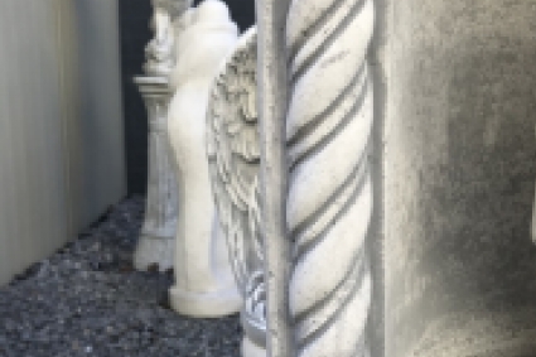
Q: I need to know which is nearer the camera, the spot at column 54, row 343 or the spot at column 375, row 34.
A: spot at column 375, row 34
Q: Along the viewing direction, how far away is the white painted stone statue located at column 242, row 210 in cm? Leave out the unit.
A: 306
Q: How distant is the white painted stone statue located at column 242, row 210 from the stone plinth located at column 157, row 182 in cm? Leave out the unit.
A: 189
Q: What is the Euclidean distance between the spot at column 54, row 343 and the spot at column 244, row 204 in cm? Leave out the unit.
A: 130
Q: How much is the distance from the spot at column 375, row 34 to the spot at column 502, row 102 in cm? Leave out the unit.
A: 49
Q: Check whether the distance from the camera to the stone plinth located at column 157, row 182 is below 300 centimetres.
A: No
Q: Depth-wise, the spot at column 502, row 102 or the spot at column 244, row 204: which comes first?
A: spot at column 502, row 102
